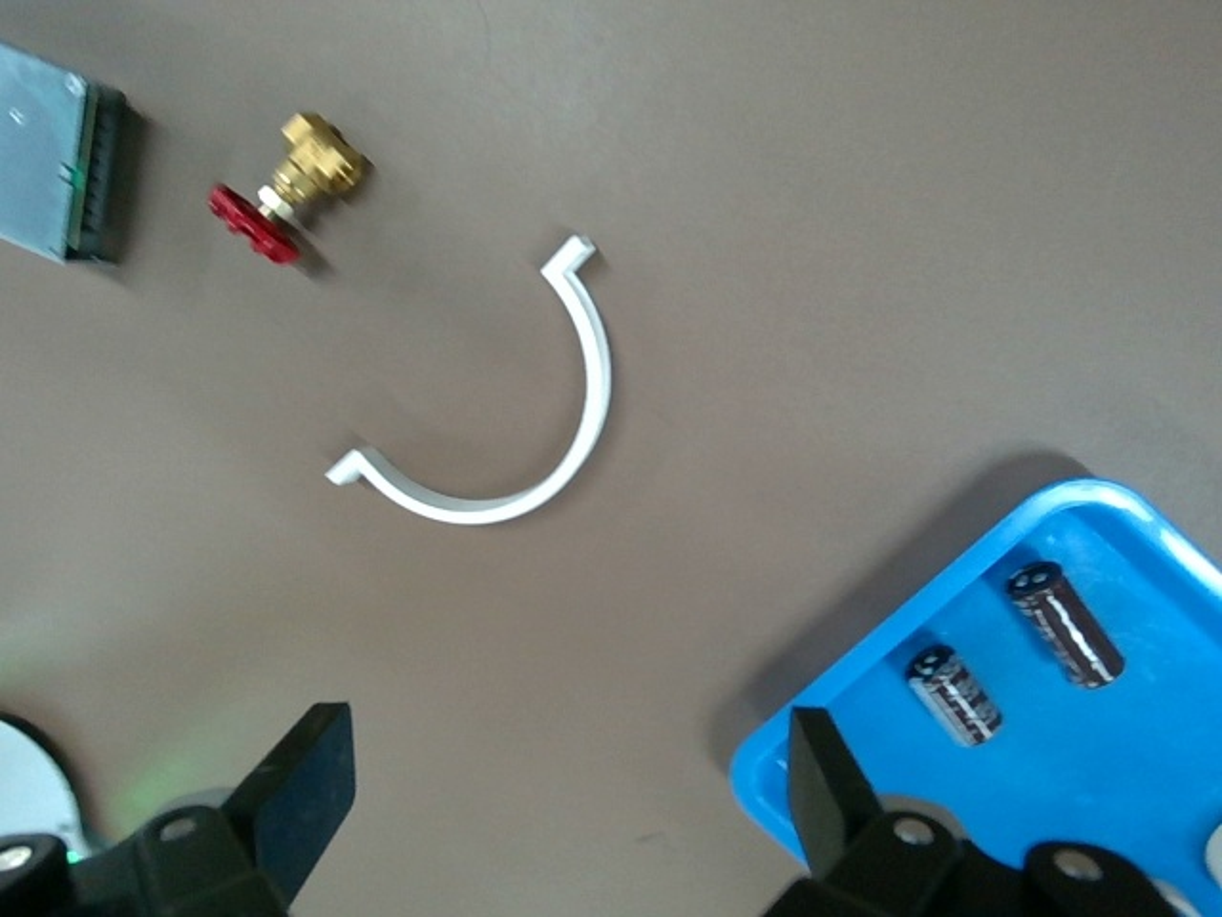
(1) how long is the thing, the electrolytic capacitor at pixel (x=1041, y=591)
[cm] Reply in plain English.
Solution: Around 6.8 cm long.
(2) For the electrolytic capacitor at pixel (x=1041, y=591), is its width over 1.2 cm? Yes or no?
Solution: yes
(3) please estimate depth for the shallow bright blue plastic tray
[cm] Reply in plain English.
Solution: It's 40.6 cm away.
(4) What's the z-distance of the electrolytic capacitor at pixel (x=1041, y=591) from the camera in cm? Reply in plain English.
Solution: Roughly 36.4 cm from the viewpoint.
